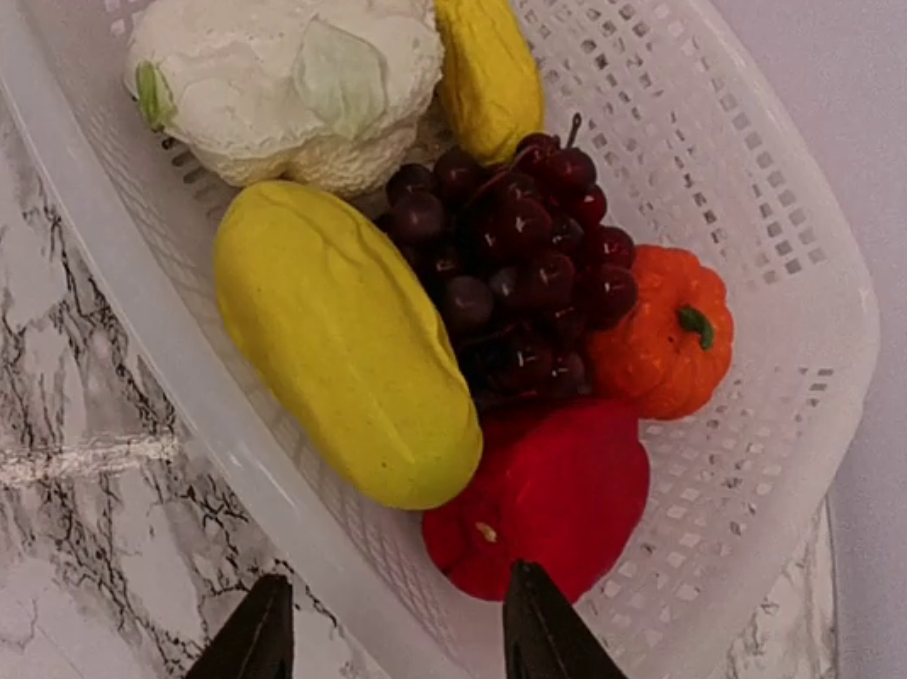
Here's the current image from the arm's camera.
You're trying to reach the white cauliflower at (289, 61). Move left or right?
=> left
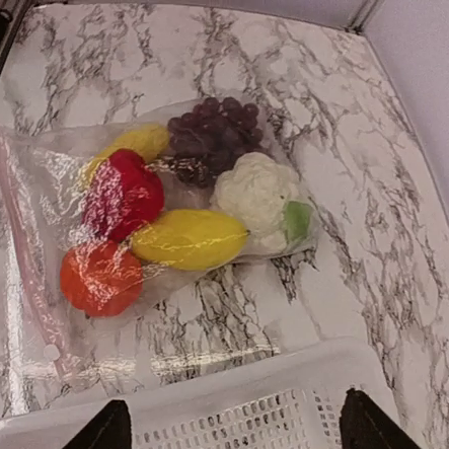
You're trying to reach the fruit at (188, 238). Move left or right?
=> left
